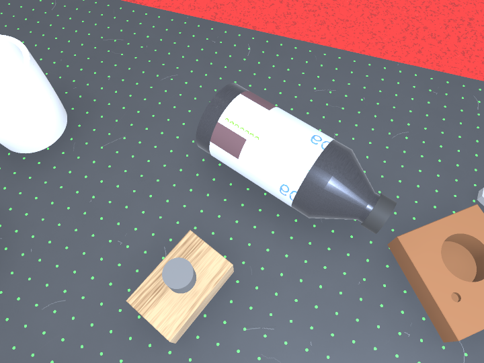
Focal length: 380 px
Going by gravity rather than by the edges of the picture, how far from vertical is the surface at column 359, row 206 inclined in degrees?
43
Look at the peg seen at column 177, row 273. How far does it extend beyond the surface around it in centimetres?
1.9
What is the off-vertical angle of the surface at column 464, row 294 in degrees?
89
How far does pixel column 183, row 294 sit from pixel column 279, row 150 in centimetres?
13.0
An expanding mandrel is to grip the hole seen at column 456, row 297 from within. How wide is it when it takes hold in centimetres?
0.7
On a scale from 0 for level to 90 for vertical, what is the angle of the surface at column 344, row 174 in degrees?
32
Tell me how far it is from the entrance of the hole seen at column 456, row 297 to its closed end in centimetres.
0.3
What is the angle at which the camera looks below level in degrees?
64
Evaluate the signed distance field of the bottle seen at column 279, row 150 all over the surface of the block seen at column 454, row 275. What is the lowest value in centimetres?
1.5
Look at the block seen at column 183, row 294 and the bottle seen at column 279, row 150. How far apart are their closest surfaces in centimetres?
6.4
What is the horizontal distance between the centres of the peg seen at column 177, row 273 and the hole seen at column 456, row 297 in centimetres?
20.6
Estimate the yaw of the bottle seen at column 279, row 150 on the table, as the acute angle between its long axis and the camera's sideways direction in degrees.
36
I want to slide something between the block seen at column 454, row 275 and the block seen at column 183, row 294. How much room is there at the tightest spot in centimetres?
13.3
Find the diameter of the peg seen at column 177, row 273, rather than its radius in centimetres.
2.2
